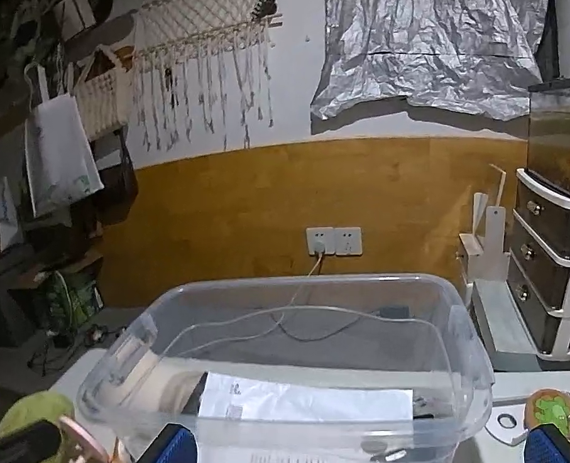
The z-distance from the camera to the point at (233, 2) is 107 cm.
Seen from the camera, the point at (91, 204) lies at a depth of 140 cm.
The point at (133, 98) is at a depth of 126 cm.
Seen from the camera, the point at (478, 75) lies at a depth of 92 cm.
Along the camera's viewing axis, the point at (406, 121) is 103 cm out.
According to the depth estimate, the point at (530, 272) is 63 cm from the camera.
